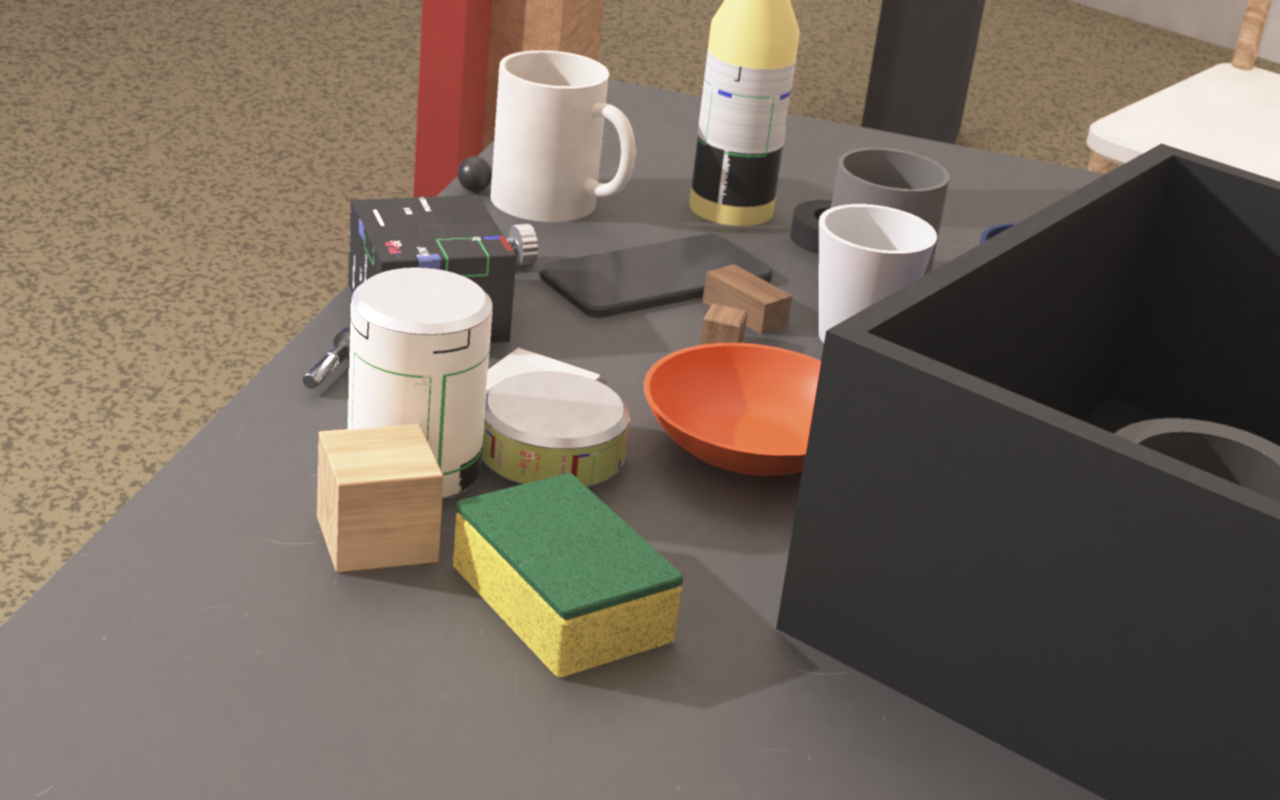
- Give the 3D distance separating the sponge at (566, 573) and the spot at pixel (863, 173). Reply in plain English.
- Just about 1.7 ft.
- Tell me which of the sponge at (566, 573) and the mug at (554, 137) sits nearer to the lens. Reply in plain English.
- It looks like the sponge is nearer.
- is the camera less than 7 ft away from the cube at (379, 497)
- yep
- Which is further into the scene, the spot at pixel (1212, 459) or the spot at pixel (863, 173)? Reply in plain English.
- It's the spot at pixel (863, 173).
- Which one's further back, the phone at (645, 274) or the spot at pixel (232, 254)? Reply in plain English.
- That would be the spot at pixel (232, 254).
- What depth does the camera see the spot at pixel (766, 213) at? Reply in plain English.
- 4.6 ft or so.
